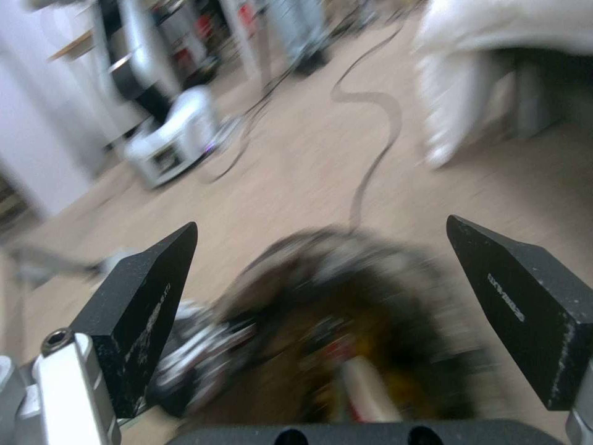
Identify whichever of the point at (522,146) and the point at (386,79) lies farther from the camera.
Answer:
The point at (386,79).
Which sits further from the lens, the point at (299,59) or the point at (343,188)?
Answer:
The point at (299,59).
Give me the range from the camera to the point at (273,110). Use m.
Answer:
1.78 metres.
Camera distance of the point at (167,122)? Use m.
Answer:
1.70 metres.
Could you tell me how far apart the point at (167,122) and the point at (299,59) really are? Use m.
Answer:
0.84 metres.
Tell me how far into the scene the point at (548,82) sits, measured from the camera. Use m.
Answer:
0.74 metres.
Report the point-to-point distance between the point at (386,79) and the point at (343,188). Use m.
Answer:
0.61 metres.
